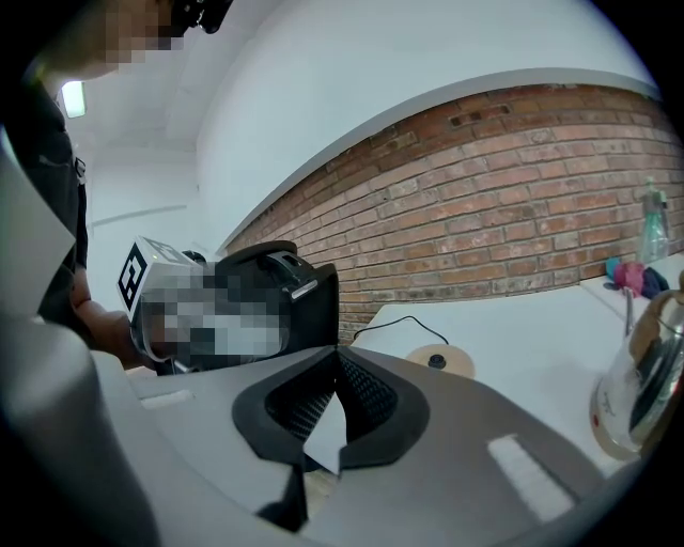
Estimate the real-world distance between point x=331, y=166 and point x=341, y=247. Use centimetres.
39.2 centimetres.
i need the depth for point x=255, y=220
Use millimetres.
1192 millimetres.
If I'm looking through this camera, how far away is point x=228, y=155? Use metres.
1.010 metres.
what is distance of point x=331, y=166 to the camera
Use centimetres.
68.8 centimetres.
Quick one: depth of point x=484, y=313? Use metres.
0.397 metres.
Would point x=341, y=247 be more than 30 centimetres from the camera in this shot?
Yes.
